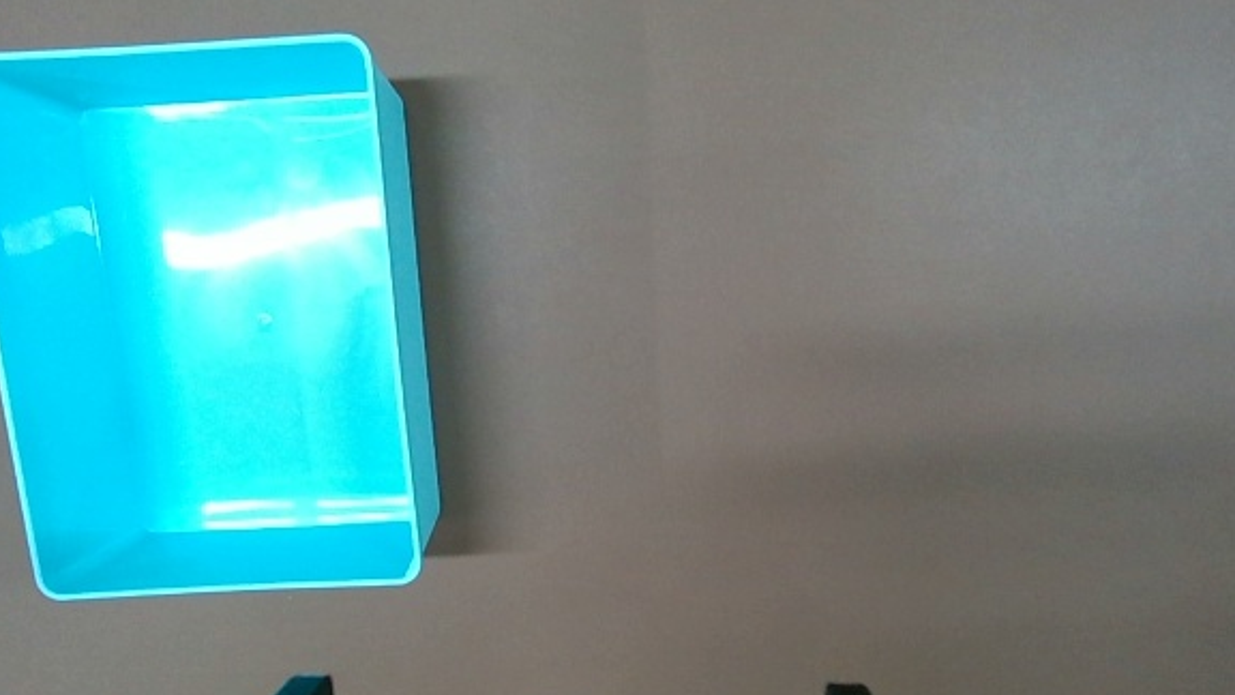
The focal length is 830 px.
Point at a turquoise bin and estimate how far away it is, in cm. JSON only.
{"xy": [194, 241], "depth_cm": 57.5}
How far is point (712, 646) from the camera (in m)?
0.631
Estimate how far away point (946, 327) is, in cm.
58.8
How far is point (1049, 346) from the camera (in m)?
0.591
